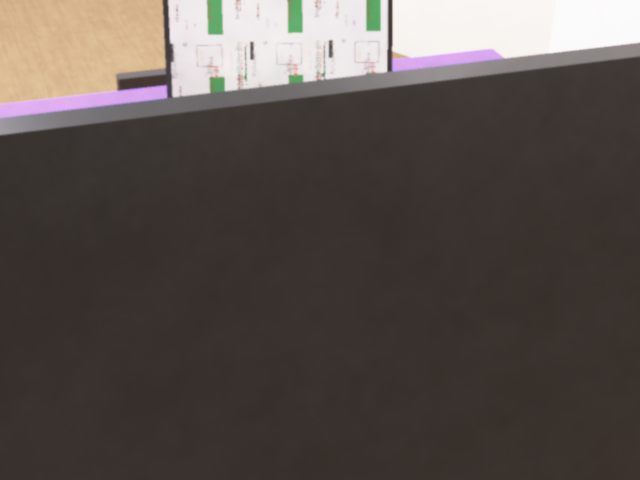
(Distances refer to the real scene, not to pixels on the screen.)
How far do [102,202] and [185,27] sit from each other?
1153 millimetres

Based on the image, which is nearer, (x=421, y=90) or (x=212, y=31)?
(x=421, y=90)

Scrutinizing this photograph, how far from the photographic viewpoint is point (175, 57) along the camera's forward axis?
1701 mm

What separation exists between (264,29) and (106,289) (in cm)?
115.4

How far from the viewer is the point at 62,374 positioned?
2.073ft

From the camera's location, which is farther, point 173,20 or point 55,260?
point 173,20

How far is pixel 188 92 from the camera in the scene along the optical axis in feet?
5.638

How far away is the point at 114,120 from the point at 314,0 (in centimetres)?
119.3

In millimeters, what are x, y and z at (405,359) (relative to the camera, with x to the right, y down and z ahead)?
(56, 79, 723)

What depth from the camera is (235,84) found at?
1726 millimetres

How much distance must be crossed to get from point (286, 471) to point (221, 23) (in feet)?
3.563

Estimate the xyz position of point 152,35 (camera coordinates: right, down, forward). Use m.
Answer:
(-0.661, -0.807, 4.338)

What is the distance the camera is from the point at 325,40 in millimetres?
1730

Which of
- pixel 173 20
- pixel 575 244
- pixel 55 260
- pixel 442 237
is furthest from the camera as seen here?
pixel 173 20

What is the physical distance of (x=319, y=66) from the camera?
5.706 ft

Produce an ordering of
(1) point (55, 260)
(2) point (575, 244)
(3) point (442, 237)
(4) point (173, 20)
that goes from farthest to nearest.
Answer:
(4) point (173, 20) → (2) point (575, 244) → (3) point (442, 237) → (1) point (55, 260)

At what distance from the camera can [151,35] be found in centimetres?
433.8

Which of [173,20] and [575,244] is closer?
[575,244]

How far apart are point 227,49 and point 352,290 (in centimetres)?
109.6

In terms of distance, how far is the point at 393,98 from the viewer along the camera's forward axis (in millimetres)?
615

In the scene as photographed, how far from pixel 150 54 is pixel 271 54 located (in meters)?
2.550

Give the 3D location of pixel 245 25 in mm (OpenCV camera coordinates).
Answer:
(-115, -333, 1704)

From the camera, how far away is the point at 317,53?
173.3cm
